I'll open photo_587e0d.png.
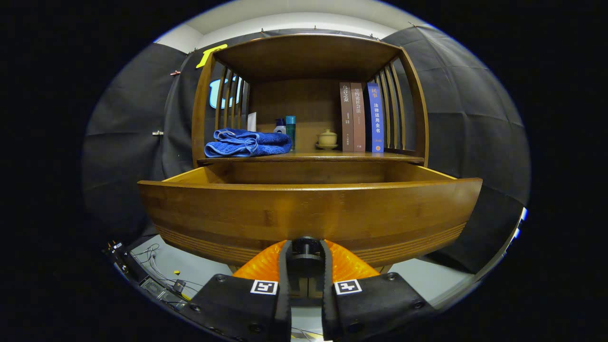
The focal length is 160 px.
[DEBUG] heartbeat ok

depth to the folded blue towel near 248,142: 301 millimetres.
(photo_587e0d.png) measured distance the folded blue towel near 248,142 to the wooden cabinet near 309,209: 240 millimetres.
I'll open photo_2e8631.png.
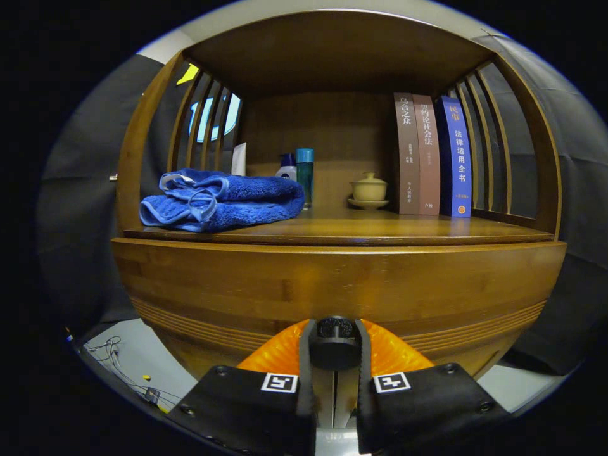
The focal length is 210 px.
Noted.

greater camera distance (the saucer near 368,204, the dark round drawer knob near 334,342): The saucer.
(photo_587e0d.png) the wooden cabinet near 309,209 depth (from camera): 133 millimetres.
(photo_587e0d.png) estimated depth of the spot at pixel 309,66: 429 millimetres.
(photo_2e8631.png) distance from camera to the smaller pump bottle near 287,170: 430 millimetres.
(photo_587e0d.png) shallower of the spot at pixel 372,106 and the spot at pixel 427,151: The spot at pixel 427,151.
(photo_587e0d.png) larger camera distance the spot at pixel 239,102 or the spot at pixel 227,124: The spot at pixel 239,102.
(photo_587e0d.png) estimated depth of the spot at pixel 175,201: 134 millimetres.
